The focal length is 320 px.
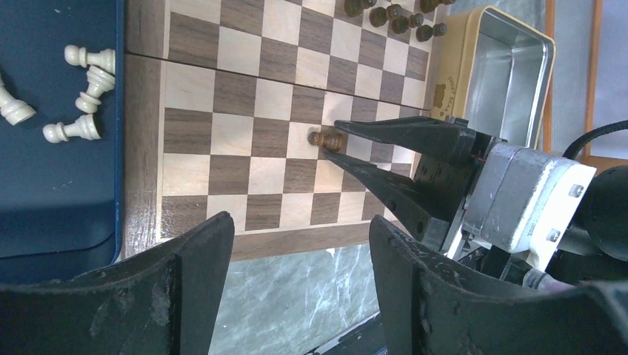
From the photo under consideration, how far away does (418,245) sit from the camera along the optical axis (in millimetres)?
101

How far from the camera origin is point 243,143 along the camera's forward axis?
23.9 cm

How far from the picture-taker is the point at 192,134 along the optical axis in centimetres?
21.8

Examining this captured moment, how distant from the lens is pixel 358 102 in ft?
0.95

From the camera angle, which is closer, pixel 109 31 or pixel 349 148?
pixel 109 31

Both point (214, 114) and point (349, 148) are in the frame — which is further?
point (349, 148)

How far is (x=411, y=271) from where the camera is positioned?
8.4cm

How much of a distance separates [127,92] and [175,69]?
0.03 metres

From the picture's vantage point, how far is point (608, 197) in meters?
0.17

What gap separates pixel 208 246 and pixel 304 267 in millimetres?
225

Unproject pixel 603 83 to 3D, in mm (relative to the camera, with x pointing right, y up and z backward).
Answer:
(550, 182, -598)

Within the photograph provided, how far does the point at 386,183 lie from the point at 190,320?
0.546 feet

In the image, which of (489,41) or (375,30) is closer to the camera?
(375,30)

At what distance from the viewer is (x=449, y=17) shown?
1.106 feet

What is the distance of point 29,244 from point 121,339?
195mm

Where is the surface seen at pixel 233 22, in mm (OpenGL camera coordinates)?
(-55, 108, -218)

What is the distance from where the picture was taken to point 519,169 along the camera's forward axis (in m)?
0.14

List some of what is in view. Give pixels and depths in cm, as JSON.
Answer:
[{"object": "tray", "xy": [52, 192], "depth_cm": 20.0}]
